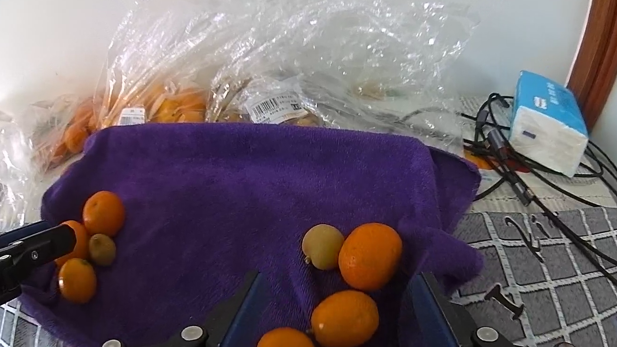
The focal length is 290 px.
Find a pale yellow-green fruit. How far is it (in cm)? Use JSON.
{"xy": [324, 246], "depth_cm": 16.9}
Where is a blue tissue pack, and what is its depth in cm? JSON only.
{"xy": [548, 120], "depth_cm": 22.9}
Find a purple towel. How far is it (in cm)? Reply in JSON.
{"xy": [248, 183], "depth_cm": 22.9}
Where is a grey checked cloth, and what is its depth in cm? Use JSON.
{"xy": [569, 282], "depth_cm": 17.1}
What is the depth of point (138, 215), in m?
0.205
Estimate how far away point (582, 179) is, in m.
0.254
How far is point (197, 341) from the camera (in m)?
0.067
